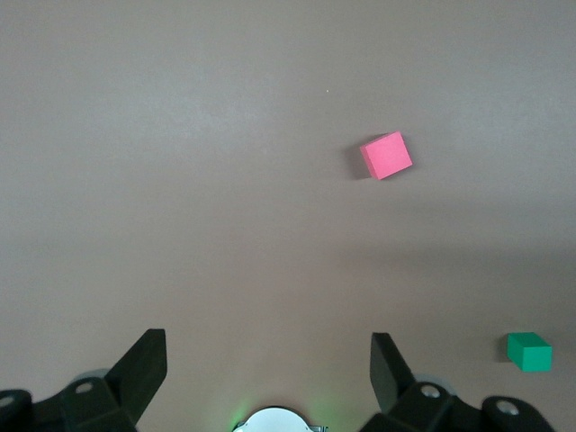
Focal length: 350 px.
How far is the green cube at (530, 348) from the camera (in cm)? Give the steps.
True size ~ 6.8 cm
Opposite edges: (530, 333), (530, 371)
Apparent size = 371 - 333 = 38 px
Depth = focal length * true size / apparent size = 350 * 6.8 / 38 = 62.6 cm
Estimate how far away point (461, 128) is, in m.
0.60
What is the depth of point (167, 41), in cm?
60.1
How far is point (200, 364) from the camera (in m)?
0.72
